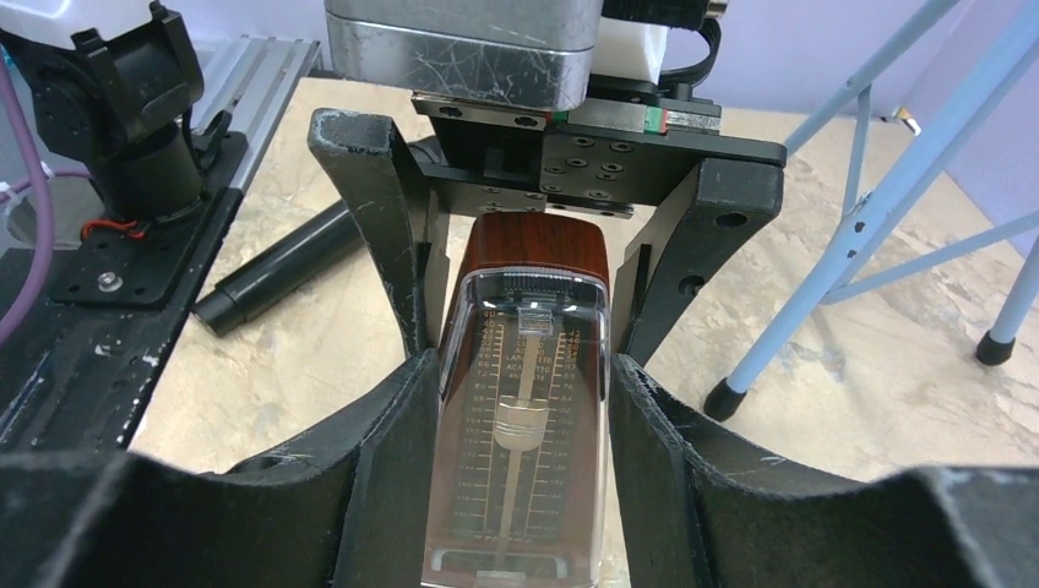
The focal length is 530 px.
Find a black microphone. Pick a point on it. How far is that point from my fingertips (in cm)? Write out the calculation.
Where the fingertips would meet: at (522, 395), depth ≈ 14.8 cm
Black microphone: at (277, 267), depth ≈ 35.6 cm
Ahead = object depth − fingertip depth = 35.6 − 14.8 = 20.8 cm
Right of the fingertips ≈ -16.8 cm
Down from the fingertips ≈ -4.9 cm
Total distance = √(ahead² + right² + down²) = √(20.8² + (-16.8)² + (-4.9)²) = 27.2 cm
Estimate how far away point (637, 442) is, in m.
0.104
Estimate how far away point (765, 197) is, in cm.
12.8
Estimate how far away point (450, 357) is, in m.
0.137
